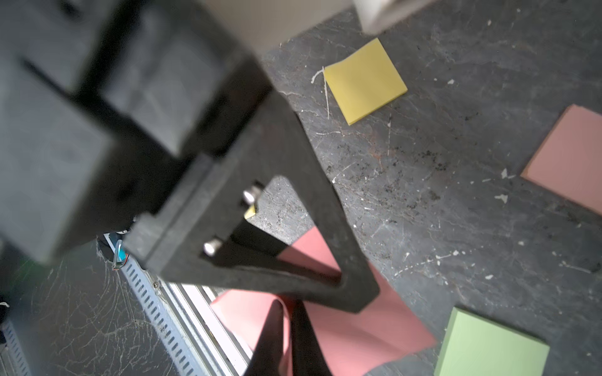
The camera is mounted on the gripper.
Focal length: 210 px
direction to move the thin green page at (483,347) to reach the pink page at (362,340), left or right: left
Pushing the pink page at (362,340) to the thin green page at (483,347) moves it, in depth from the camera, farther
best vertical move in the frame to get closer to the thin green page at (483,347): down
